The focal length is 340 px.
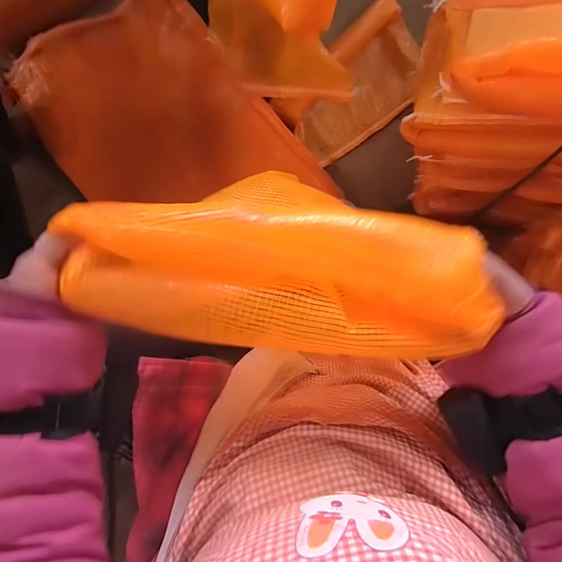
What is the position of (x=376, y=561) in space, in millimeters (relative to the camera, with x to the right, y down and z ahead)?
(46, 135, 165)

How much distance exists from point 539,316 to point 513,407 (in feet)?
0.26

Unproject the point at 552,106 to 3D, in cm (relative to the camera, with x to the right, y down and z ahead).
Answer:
(37.5, -24.1, 47.4)

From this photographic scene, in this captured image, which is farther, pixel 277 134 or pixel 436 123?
pixel 277 134

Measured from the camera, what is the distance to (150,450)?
388 millimetres

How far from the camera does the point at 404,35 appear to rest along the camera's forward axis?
0.88 metres

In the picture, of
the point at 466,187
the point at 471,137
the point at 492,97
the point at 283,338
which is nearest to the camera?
the point at 283,338

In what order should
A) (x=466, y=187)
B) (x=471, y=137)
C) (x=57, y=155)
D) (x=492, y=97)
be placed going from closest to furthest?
(x=492, y=97)
(x=471, y=137)
(x=466, y=187)
(x=57, y=155)

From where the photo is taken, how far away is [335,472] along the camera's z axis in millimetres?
307

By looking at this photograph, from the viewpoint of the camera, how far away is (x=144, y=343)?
0.40 metres

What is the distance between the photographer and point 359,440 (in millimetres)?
324

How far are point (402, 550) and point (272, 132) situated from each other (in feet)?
2.59

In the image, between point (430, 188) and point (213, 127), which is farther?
point (213, 127)

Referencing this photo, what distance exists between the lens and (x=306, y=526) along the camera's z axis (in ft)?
0.68

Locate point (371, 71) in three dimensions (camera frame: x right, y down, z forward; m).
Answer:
(0.232, -0.540, 0.883)

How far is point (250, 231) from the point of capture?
22.8cm

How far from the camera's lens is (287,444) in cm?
34.2

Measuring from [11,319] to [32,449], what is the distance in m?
0.10

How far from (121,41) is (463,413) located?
1113 mm

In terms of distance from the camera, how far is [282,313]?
0.25 m

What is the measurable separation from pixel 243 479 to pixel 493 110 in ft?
1.93

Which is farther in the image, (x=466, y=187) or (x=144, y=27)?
(x=144, y=27)

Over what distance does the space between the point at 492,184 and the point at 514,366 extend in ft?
1.49
